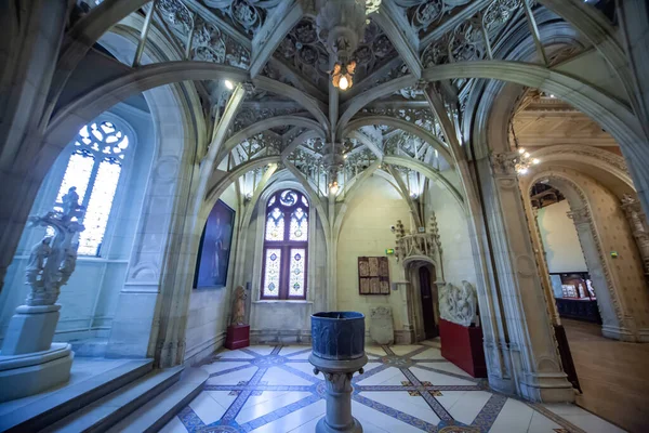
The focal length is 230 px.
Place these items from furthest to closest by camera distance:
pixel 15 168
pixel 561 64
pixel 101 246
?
1. pixel 101 246
2. pixel 561 64
3. pixel 15 168

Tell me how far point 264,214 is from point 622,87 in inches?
292

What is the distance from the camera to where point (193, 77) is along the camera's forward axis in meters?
2.98

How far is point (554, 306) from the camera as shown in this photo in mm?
5395

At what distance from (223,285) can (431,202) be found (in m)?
6.26

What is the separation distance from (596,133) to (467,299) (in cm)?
611

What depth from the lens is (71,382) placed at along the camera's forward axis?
2.59 metres

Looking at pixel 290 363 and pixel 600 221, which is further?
pixel 600 221

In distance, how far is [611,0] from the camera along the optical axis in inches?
79.2

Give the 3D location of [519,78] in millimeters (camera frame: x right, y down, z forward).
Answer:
(2384, -1684, 2768)

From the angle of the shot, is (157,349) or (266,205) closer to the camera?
(157,349)

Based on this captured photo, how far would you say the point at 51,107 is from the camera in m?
1.68

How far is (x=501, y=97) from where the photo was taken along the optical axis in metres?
3.72

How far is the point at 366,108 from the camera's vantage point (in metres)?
4.71

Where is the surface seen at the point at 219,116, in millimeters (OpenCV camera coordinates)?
(-1961, -1861, 4215)

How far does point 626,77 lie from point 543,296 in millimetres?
2892

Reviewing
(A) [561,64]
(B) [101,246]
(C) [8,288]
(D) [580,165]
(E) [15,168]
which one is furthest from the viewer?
(D) [580,165]

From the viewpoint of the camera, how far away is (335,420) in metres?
2.31

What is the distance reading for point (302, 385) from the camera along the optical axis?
3.76 m

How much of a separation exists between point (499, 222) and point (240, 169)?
16.7 ft

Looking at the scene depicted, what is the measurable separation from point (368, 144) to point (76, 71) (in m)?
5.19

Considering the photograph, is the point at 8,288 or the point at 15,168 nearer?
the point at 15,168

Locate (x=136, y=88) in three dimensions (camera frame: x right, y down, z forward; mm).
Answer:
(-2034, -1389, 2457)
